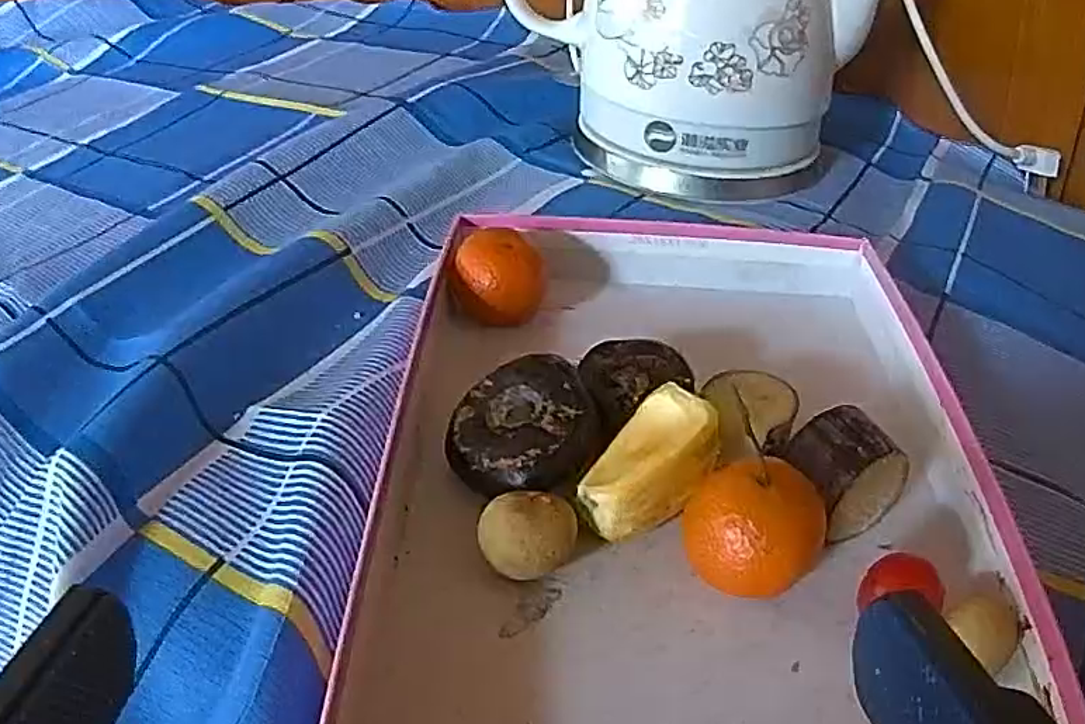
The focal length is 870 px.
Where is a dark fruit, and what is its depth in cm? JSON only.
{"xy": [526, 426], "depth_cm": 26.1}
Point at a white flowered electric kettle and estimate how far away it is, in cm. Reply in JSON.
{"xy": [713, 27], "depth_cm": 41.2}
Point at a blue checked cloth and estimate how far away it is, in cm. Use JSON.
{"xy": [80, 287], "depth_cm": 35.8}
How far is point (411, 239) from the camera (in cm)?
41.0
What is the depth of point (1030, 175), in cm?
50.6
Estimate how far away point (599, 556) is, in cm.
25.3
